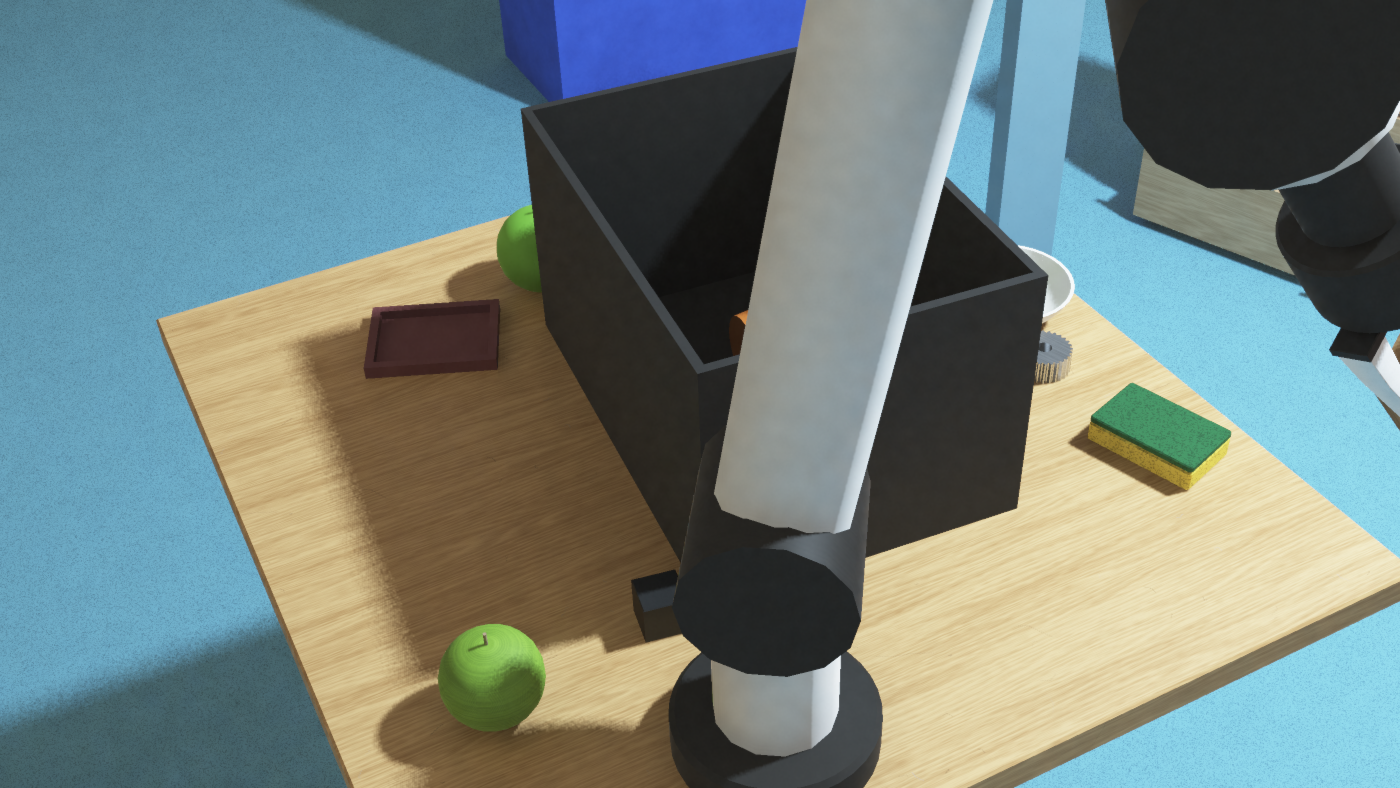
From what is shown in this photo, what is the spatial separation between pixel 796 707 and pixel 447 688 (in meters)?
0.23

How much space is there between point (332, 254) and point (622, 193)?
1.65 meters

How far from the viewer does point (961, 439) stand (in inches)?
44.93

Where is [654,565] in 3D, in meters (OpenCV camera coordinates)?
(-0.034, 0.129, 1.179)

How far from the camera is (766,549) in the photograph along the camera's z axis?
2.808 ft

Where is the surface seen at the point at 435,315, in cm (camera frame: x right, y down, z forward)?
(-24.1, -7.1, 142.7)

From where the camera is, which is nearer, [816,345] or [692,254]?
[816,345]

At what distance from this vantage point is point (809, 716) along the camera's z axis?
3.215ft

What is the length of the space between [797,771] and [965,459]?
0.941 feet

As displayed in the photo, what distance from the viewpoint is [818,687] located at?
3.178 feet

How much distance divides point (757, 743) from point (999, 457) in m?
0.31

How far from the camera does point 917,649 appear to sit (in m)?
1.11

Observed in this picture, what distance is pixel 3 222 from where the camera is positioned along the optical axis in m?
3.01

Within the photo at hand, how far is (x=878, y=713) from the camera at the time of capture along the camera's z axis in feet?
3.35

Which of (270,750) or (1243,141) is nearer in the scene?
(1243,141)

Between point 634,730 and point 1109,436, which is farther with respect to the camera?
point 1109,436

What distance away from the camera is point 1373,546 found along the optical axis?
1.17m
